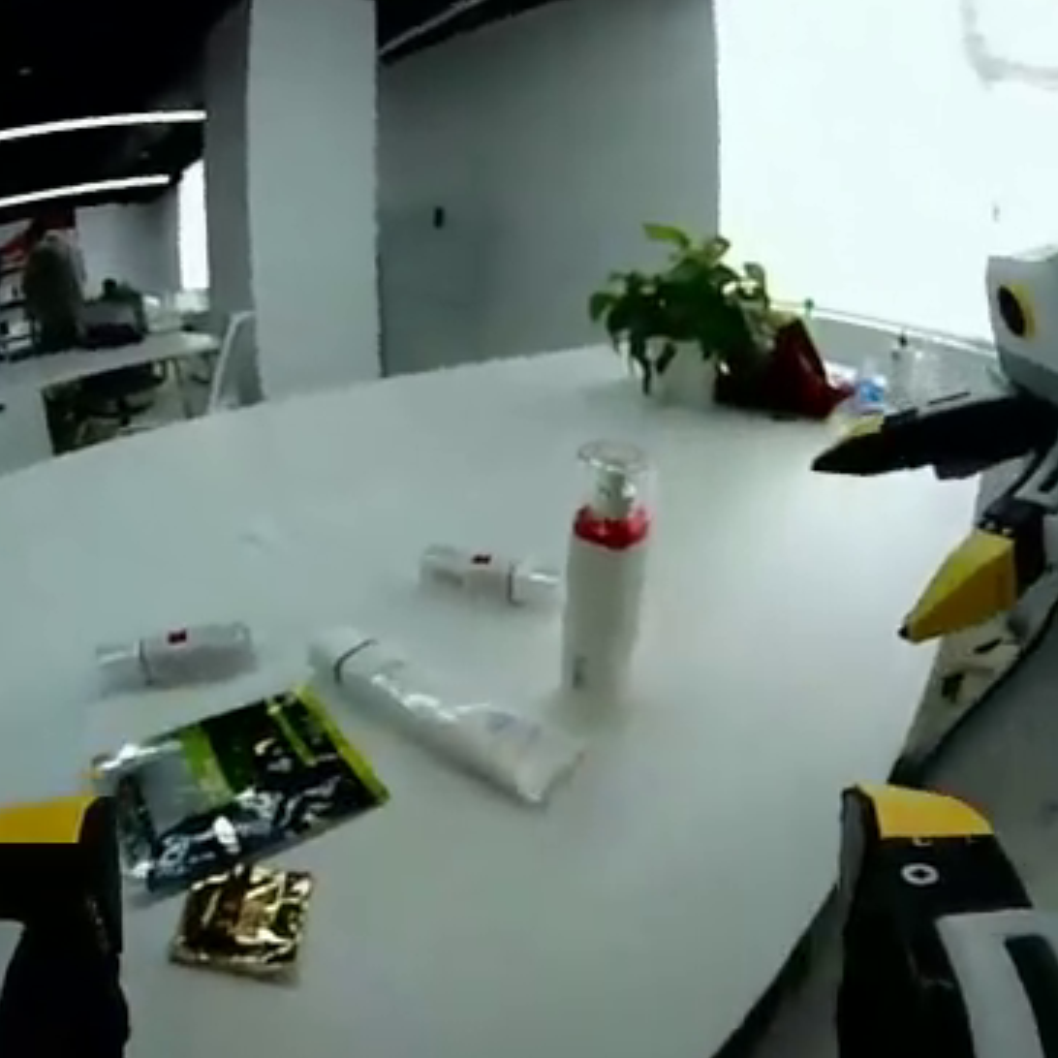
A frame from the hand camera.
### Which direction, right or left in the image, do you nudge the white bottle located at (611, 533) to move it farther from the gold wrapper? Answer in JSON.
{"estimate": "right"}

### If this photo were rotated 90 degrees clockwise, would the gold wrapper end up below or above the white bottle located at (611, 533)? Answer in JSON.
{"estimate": "above"}

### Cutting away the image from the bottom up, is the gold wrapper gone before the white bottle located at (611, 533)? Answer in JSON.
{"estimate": "yes"}

